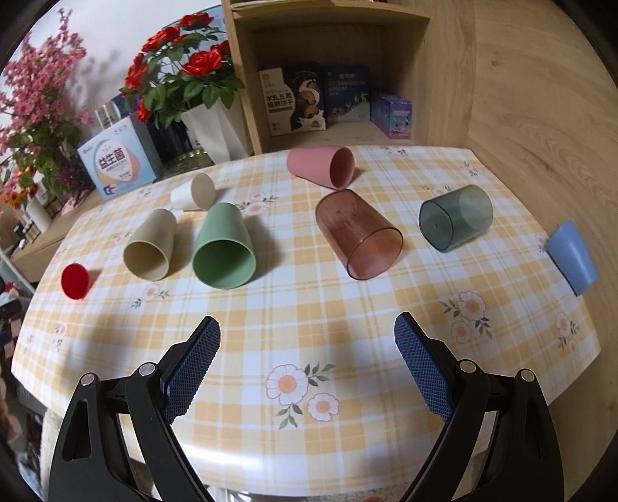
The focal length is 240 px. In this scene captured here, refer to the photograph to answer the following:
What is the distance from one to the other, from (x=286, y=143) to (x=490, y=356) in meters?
0.659

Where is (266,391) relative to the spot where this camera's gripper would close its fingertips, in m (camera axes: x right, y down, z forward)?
(-0.036, 0.086, 0.062)

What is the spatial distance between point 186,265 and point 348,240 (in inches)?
8.93

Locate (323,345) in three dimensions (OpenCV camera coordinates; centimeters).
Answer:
(1.8, 8.5, 21.7)

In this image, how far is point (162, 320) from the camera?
9.91 inches

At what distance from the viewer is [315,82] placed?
0.552 meters

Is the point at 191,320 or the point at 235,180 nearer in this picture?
the point at 191,320

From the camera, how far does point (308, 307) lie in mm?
247

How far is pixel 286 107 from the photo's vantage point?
0.605 meters

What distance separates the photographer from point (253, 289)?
0.885ft

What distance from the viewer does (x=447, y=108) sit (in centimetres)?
41.7

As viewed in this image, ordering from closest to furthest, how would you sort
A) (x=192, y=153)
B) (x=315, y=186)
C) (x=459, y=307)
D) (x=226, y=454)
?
1. (x=226, y=454)
2. (x=459, y=307)
3. (x=315, y=186)
4. (x=192, y=153)

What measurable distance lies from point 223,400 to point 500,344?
0.289 m

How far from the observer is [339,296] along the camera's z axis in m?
0.252

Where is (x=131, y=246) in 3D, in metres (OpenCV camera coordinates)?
(-0.240, -0.014, 0.266)

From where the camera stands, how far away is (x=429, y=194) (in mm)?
359

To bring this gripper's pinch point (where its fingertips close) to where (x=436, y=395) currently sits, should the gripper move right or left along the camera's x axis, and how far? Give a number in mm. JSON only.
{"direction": "right", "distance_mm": 46}

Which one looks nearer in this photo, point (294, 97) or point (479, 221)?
point (479, 221)

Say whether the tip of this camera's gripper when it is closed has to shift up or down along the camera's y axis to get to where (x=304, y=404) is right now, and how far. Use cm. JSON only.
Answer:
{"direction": "down", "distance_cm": 9.2}

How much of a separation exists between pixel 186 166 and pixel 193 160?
34mm

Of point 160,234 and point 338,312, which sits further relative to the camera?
point 160,234

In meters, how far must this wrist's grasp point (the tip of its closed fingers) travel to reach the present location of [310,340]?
0.102

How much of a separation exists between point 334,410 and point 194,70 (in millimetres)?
537

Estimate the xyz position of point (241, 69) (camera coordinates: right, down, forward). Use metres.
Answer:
(-0.126, -0.373, 0.357)

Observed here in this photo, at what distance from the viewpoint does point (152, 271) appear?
30.1cm

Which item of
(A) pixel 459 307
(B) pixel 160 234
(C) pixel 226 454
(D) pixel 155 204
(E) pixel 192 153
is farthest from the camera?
(E) pixel 192 153

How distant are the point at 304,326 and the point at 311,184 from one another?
0.868 feet
